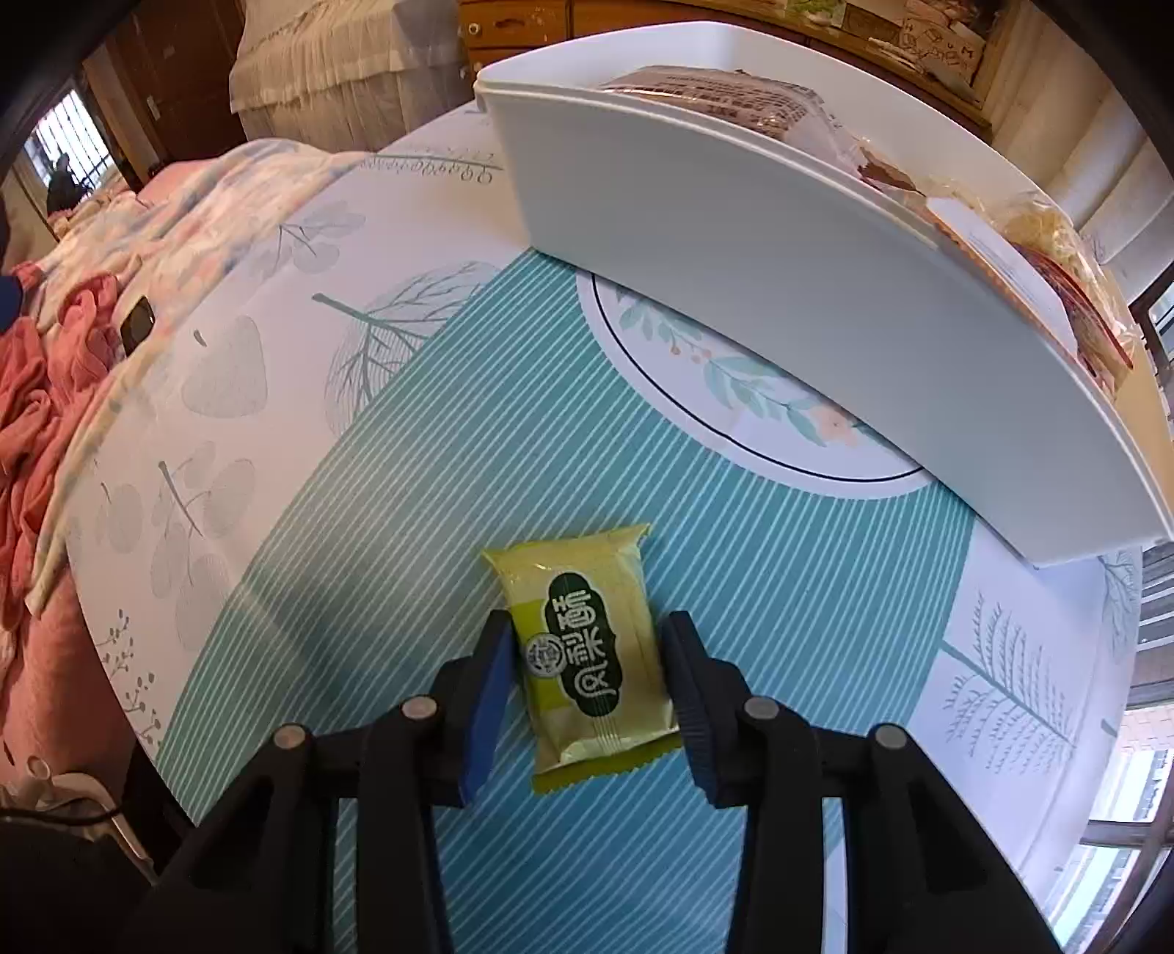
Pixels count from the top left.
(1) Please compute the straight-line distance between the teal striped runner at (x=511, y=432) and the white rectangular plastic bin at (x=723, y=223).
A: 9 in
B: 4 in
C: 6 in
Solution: B
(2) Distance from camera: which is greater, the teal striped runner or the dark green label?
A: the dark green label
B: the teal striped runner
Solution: B
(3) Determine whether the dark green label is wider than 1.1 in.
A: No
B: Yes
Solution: A
